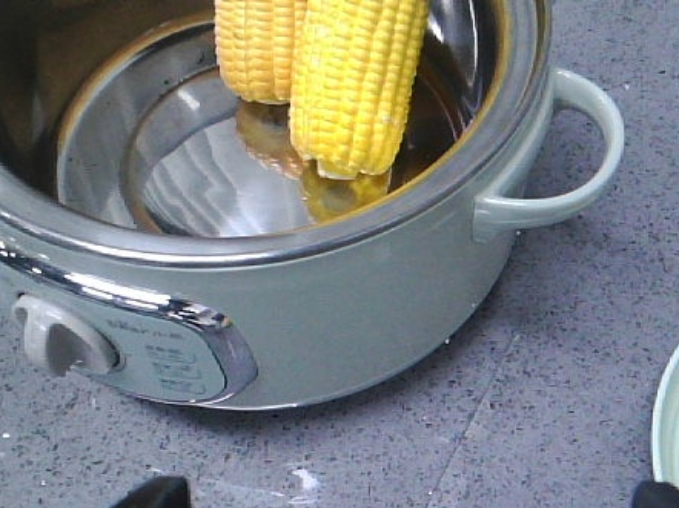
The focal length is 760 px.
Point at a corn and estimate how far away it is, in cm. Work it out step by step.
Pixel: (357, 57)
Endpoints: (294, 71), (410, 95)
Apparent size = sqrt((410 - 294)^2 + (95 - 71)^2) = 118 px
Real size ≈ 4.9 cm
Depth = focal length * real size / apparent size = 760 * 4.9 / 118 = 31.6 cm
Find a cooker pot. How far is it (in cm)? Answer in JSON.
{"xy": [165, 264], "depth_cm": 23.6}
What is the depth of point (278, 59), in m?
0.331
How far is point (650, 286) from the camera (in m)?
0.398
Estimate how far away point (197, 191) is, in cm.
36.9
